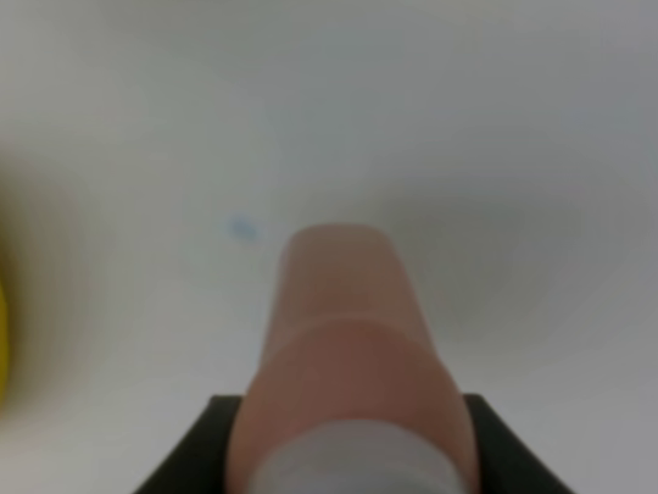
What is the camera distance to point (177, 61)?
208 millimetres

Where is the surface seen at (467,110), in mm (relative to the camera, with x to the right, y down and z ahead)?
(38, -37, 202)

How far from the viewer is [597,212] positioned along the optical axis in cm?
20.3

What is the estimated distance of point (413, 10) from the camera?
20.0cm

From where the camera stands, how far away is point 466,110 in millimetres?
202

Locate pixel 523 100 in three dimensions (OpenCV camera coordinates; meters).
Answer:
(0.053, -0.040, 0.201)

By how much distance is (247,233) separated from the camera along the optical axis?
213mm

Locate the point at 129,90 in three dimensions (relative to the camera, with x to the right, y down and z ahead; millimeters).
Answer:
(-57, -44, 210)

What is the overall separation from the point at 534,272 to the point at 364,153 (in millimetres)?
58

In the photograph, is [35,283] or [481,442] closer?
[481,442]

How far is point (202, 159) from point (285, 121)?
0.086 ft

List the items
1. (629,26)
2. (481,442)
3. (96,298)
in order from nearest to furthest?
1. (481,442)
2. (629,26)
3. (96,298)

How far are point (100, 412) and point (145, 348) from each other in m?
0.025

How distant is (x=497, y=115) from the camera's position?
202 millimetres

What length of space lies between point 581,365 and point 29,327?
0.162 m

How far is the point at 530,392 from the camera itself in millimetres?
210

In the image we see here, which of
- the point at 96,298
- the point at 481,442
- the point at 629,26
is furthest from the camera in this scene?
the point at 96,298

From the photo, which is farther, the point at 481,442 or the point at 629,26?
the point at 629,26

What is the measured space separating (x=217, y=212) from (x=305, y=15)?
2.38 inches

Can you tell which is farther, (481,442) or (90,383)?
(90,383)

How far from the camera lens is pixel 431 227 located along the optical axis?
0.680 ft

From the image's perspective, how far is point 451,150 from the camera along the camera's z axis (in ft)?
0.670

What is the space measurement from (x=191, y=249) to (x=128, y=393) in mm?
48
